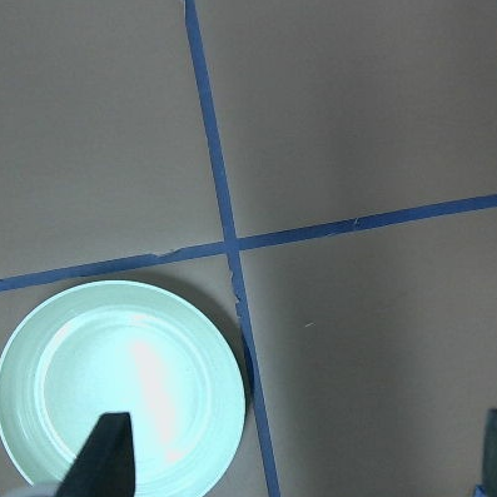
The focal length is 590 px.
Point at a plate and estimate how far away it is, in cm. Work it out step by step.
Location: (119, 398)
Opposite edges: (4, 346), (238, 445)
Apparent size = √((238 − 4)² + (445 − 346)²) = 254 px
Physical size ≈ 19.8 cm
Distance = focal length × physical size / apparent size = 590 × 19.8 / 254 = 46.0 cm
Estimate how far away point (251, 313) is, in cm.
47.2
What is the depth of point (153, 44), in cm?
44.1
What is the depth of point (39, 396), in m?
0.477
